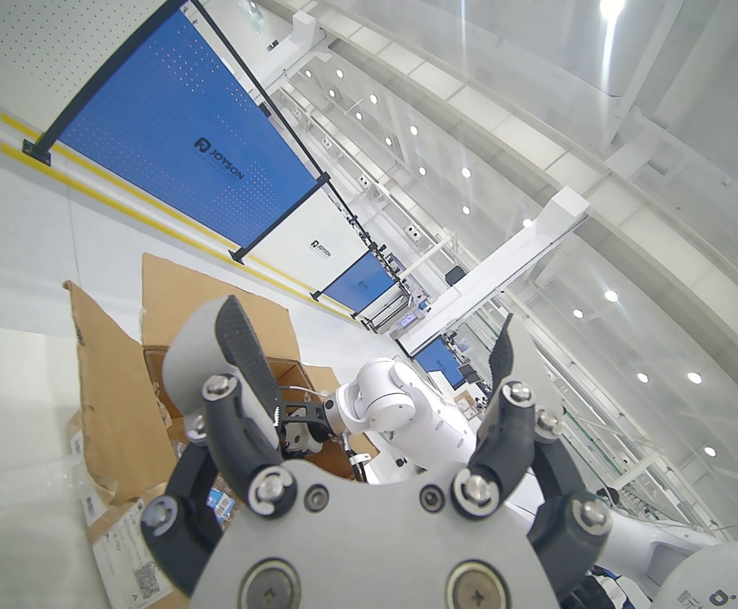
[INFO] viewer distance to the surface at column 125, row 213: 1.6 metres.
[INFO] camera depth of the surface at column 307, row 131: 10.8 metres.
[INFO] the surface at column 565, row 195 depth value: 6.3 metres.
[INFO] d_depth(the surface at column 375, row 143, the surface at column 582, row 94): 5.0 metres.
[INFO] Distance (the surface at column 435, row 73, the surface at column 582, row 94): 4.3 metres.
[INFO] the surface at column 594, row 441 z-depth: 8.5 metres.
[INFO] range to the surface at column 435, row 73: 8.1 metres.
